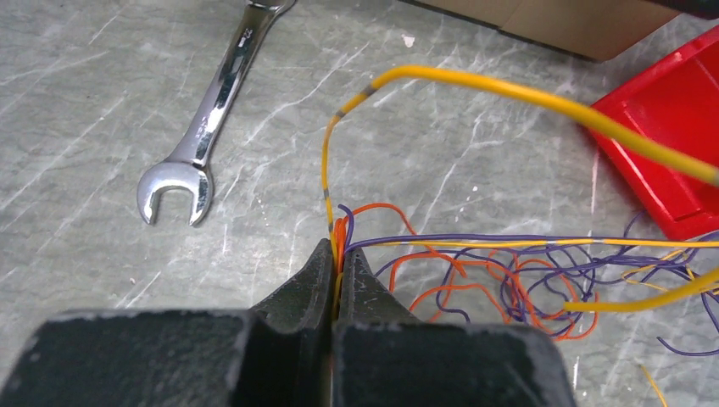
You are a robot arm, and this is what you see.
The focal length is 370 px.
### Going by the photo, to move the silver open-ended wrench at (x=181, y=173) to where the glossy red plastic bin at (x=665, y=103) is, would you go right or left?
right

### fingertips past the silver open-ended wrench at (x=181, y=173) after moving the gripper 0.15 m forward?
Yes.

